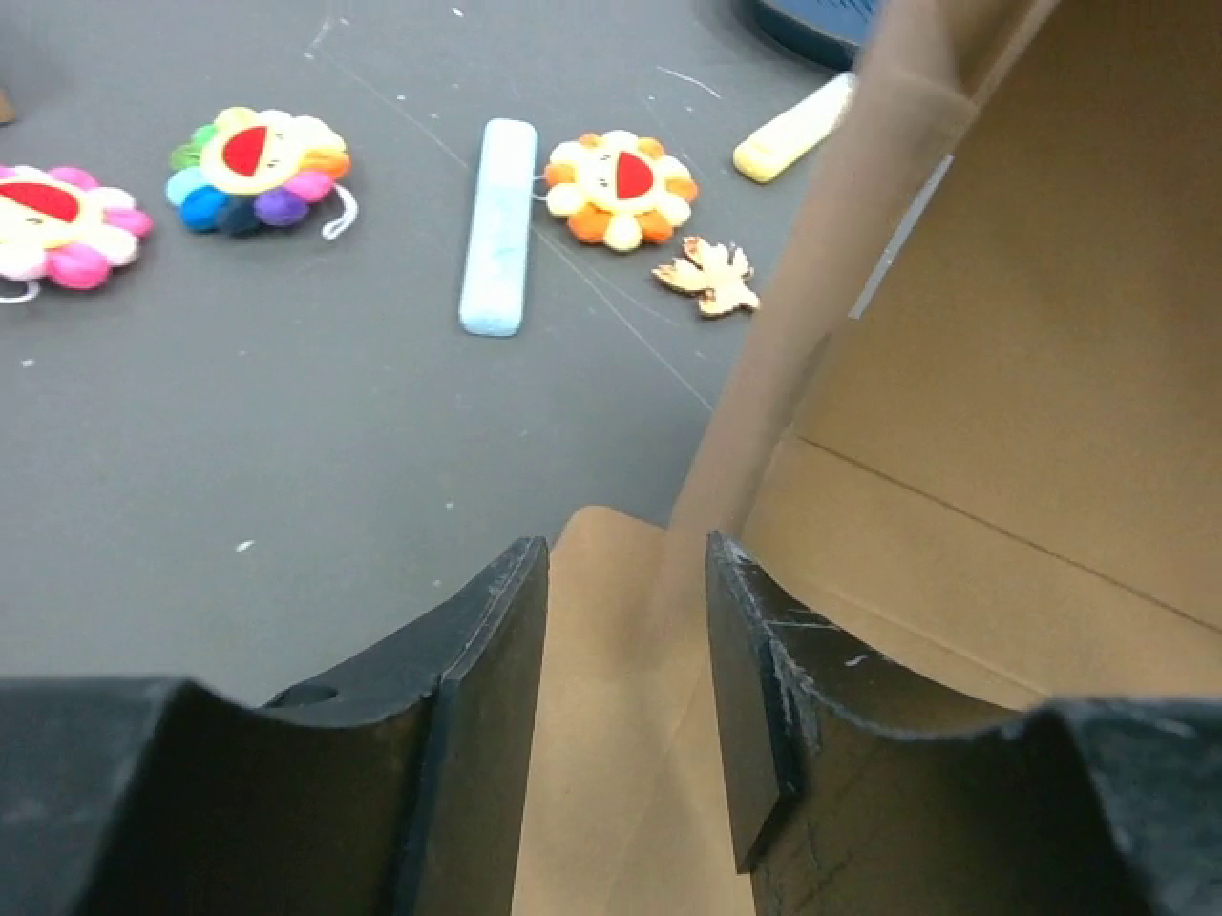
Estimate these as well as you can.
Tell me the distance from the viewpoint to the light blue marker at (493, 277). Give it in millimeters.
~289 millimeters

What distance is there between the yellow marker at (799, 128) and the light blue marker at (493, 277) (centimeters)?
~19.5 centimeters

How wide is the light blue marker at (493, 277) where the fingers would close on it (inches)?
~0.9 inches

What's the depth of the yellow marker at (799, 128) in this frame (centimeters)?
~38.1 centimeters

